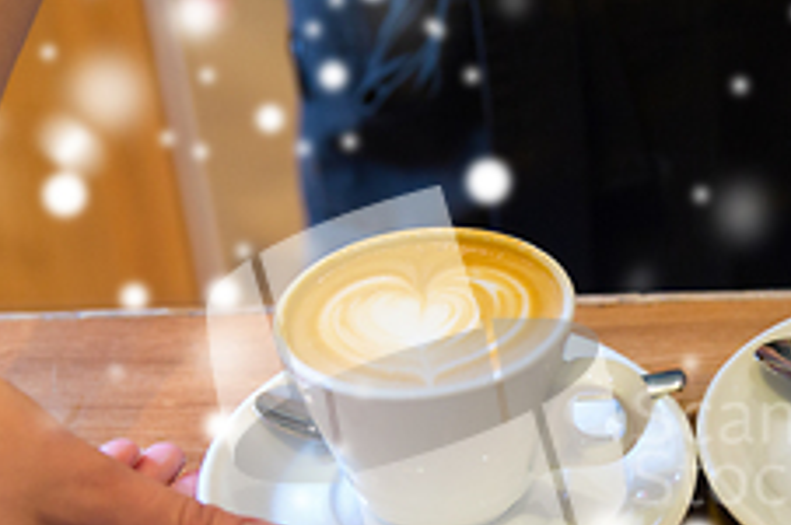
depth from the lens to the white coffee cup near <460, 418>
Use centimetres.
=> Maybe 48.7 centimetres.
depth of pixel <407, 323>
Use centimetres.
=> Maybe 51.0 centimetres.
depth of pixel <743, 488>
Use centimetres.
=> Maybe 53.7 centimetres.
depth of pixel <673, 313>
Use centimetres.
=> Maybe 64.1 centimetres.
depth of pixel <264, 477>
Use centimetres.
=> Maybe 54.6 centimetres.
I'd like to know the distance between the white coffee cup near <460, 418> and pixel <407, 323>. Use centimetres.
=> I get 4.2 centimetres.
